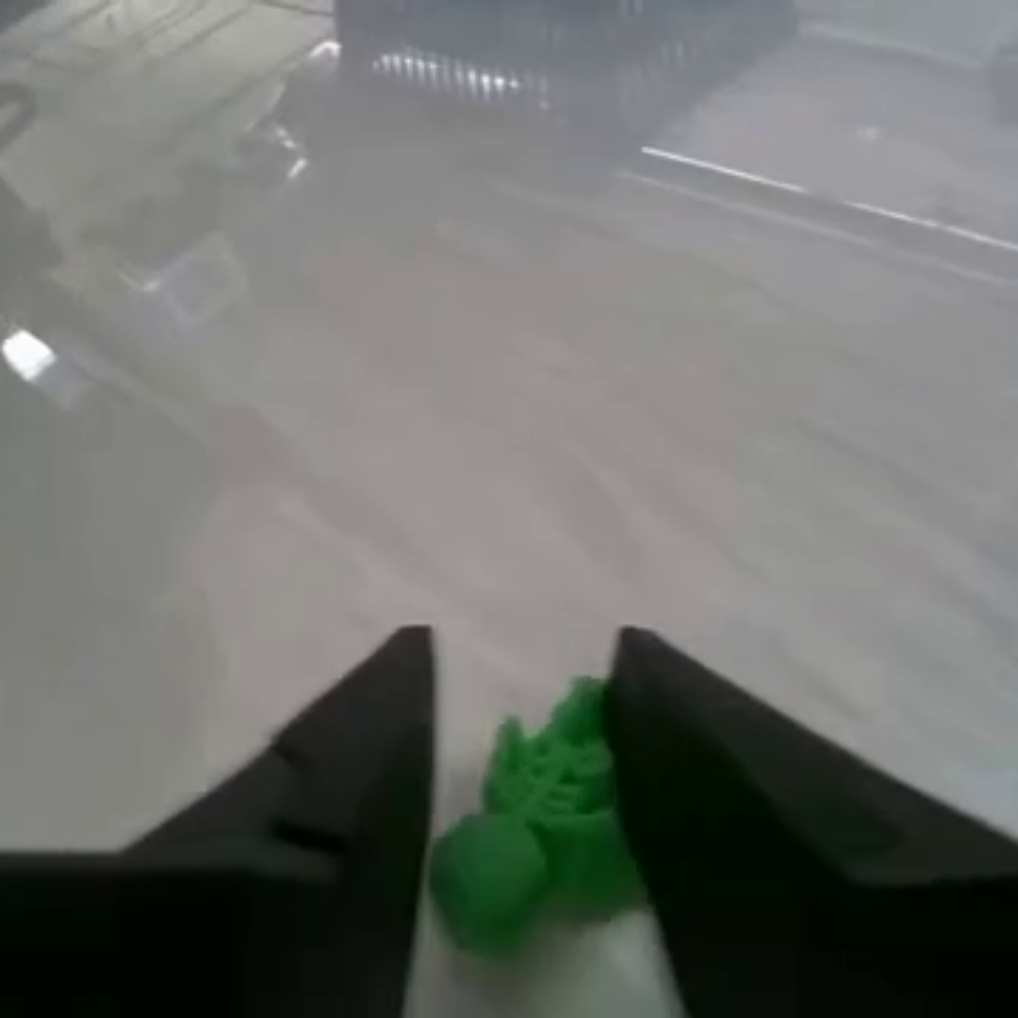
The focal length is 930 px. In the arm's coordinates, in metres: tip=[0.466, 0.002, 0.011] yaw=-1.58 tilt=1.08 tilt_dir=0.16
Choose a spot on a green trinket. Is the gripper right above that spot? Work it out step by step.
Green trinket: pixel (538, 821)
Spot straight below the gripper: (538, 702)
Error right in the image ≈ -0.001 m
Error up in the image ≈ -0.015 m
Image right, in the arm's axes = (cos(yaw), sin(yaw)) = (cos(-1.58), sin(-1.58)) = (-0.009, -1.000)
Image up, in the arm's axes = (-sin(yaw), cos(yaw)) = (1.000, -0.009)
Move = error right × image right + error up × image up = -0.001 × (-0.009, -1.000) + (-0.015) × (1.000, -0.009) = (-0.015, 0.001) m
Target = tip + move = (0.466, 0.002) + (-0.015, 0.001) = (0.451, 0.003) m
Length of the move = √((-0.015)² + 0.001²) = 0.015 m
Lined up (within 0.02 m)? 0.015 < 0.02, so yes
